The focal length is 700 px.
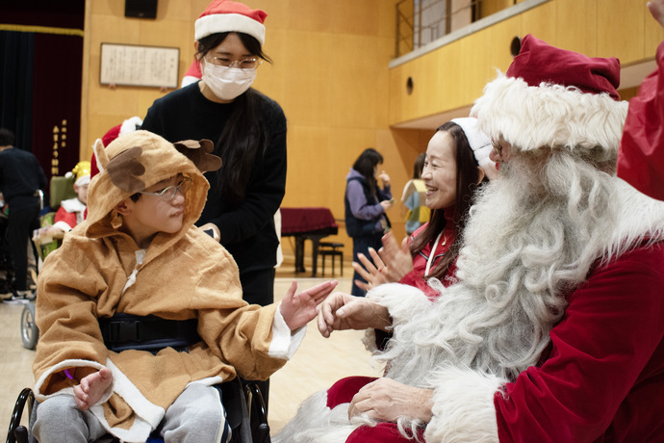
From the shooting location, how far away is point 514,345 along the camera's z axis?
1.41 metres

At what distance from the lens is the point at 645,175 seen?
1034 millimetres

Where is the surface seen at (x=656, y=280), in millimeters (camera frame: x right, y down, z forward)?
(571, 104, 1231)

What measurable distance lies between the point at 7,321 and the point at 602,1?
624cm

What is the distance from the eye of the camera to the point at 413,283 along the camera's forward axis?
1.99 metres

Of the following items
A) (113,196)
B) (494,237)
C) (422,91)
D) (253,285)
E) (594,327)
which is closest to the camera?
(594,327)

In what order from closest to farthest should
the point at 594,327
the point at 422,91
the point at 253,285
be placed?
the point at 594,327 < the point at 253,285 < the point at 422,91

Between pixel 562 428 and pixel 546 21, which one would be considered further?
pixel 546 21

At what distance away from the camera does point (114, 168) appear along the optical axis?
1676 mm

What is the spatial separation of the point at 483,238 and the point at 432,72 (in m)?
9.18

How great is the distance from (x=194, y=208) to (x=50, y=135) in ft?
38.7

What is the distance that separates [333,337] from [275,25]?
7.14 meters

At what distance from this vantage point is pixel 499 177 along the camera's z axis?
1577 millimetres

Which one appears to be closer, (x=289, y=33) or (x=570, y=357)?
(x=570, y=357)

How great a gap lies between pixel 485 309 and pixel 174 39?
407 inches

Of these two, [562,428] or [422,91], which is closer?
[562,428]

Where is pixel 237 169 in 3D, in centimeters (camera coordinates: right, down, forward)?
(-30, -17, 221)

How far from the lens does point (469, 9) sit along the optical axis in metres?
11.0

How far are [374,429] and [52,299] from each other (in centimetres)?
84

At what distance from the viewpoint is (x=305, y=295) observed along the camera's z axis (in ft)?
5.89

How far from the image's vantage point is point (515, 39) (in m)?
8.20

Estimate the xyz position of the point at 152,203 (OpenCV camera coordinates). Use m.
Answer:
(-0.46, -0.05, 1.80)

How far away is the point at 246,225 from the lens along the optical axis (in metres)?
2.18
